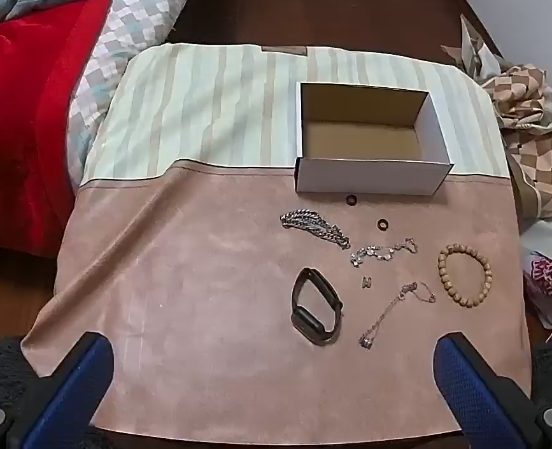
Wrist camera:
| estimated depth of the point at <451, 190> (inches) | 19 |
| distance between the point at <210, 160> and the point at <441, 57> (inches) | 47 |
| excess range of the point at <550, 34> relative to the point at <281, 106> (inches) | 14 |
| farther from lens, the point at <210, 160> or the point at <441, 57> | point at <441, 57> |
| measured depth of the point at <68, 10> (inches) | 23 |
